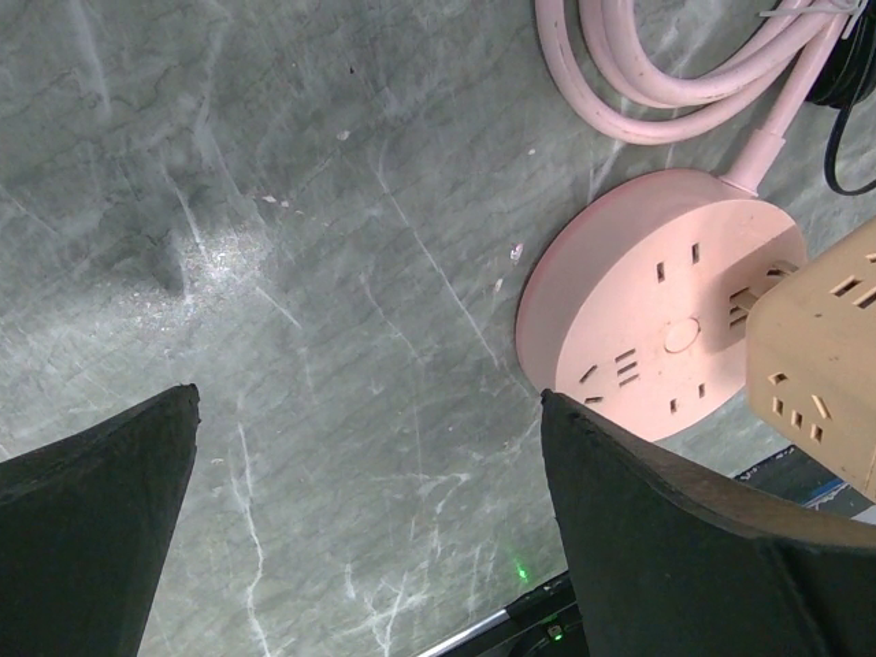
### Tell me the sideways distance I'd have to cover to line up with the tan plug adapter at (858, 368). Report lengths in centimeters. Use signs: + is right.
+12.1

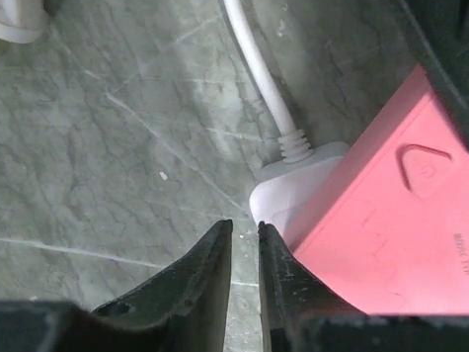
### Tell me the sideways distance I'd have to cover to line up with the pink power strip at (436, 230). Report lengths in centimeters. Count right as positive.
+6.0

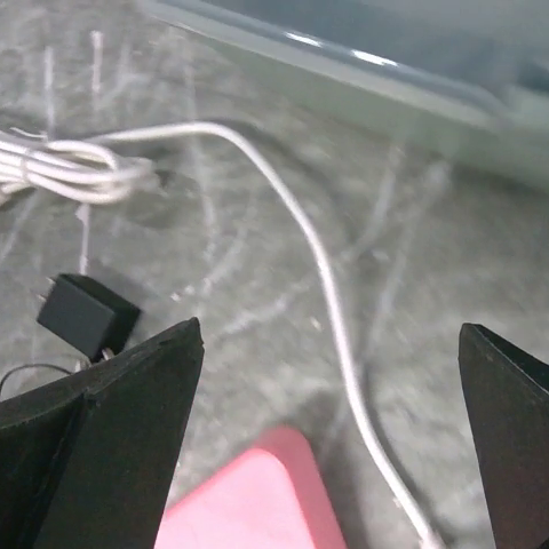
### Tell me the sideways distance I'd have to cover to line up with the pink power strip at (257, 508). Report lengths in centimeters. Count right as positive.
-3.9

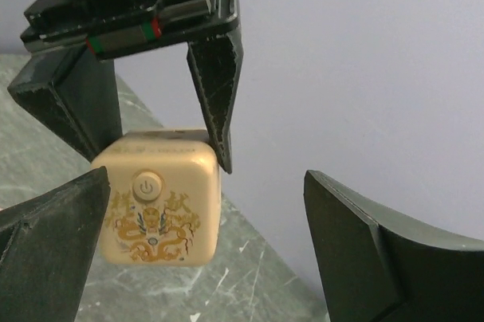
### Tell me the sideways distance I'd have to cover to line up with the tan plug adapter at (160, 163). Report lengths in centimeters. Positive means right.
-2.0

